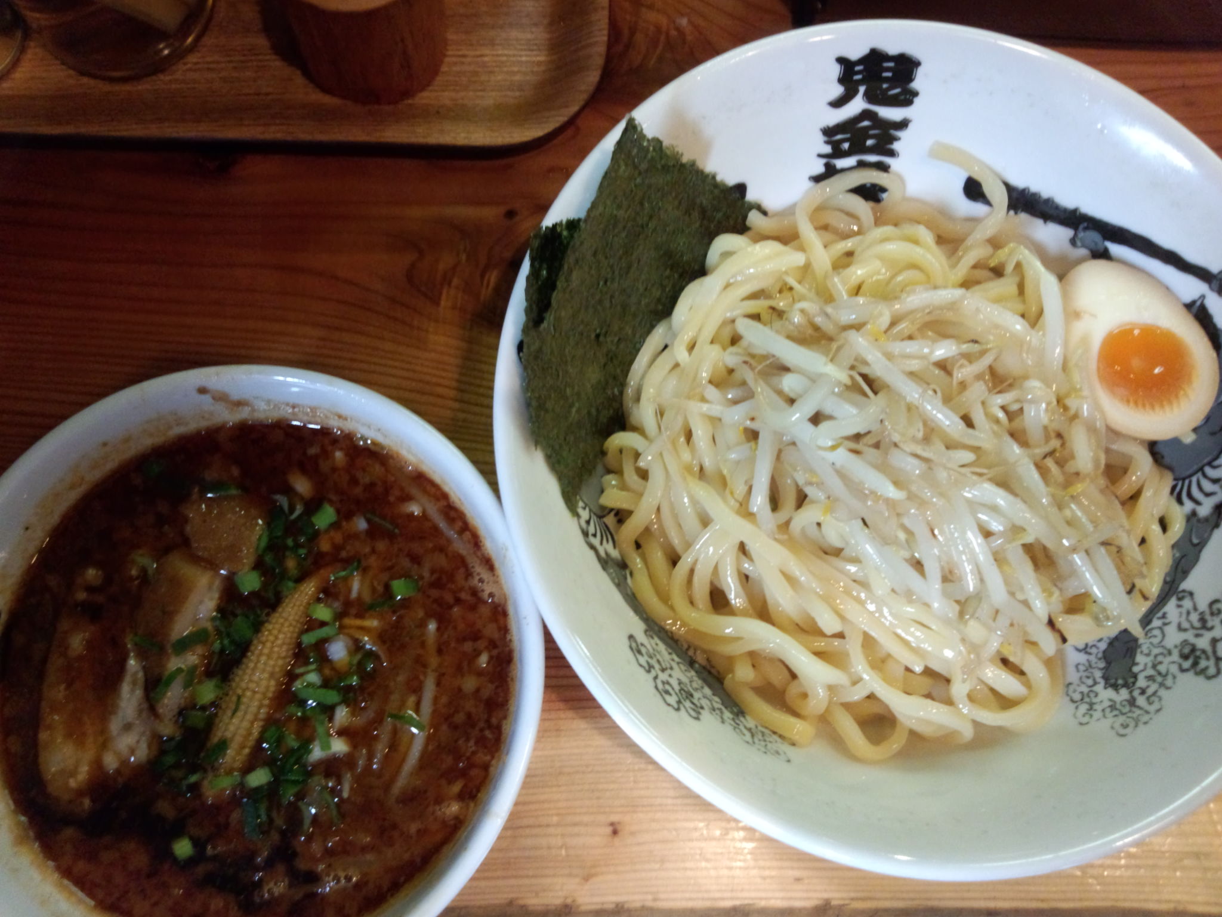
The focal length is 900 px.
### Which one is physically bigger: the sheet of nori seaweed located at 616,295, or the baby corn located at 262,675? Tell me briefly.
Looks like the sheet of nori seaweed.

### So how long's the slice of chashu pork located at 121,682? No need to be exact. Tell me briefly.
About 0.08 m.

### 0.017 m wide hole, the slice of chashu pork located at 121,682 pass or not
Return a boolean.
False

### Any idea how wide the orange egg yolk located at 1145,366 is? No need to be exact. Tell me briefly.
Best guess: 0.03 m.

